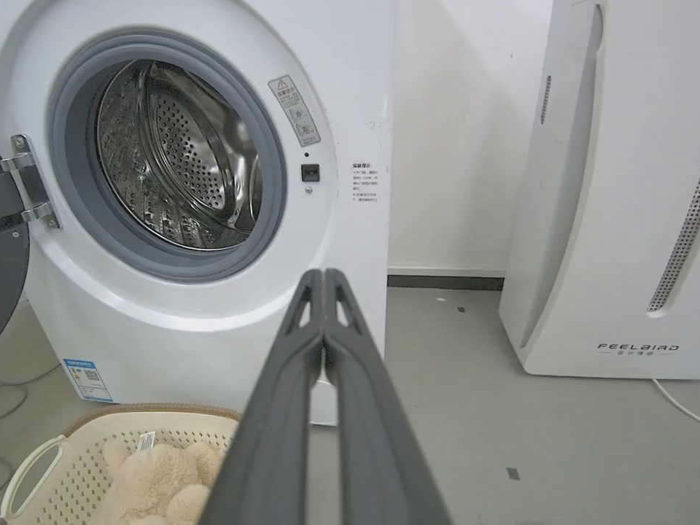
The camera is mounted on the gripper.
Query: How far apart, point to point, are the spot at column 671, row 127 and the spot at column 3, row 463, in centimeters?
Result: Straight-line distance, the spot at column 671, row 127 to the spot at column 3, row 463: 122.3 cm.
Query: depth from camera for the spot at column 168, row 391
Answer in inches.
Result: The spot at column 168, row 391 appears at a camera distance of 24.8 in.
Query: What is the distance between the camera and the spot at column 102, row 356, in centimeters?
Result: The spot at column 102, row 356 sits 60.1 cm from the camera.
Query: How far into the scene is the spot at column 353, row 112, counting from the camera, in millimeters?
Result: The camera sees the spot at column 353, row 112 at a depth of 388 mm.
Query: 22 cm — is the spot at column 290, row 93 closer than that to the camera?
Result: No
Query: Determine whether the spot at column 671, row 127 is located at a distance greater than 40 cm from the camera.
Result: Yes
